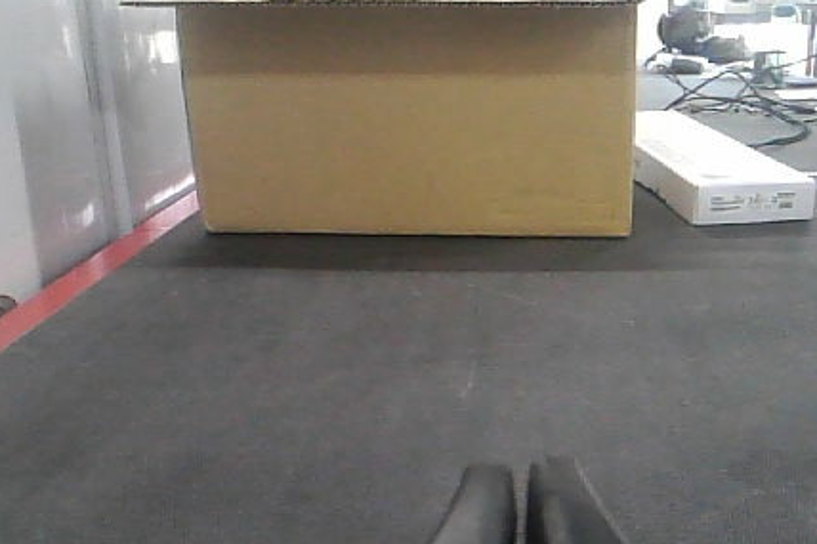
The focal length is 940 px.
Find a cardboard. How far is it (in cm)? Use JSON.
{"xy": [350, 111], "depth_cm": 95.3}
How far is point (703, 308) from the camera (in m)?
0.779
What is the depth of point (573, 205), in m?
0.976
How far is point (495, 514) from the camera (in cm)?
10.5
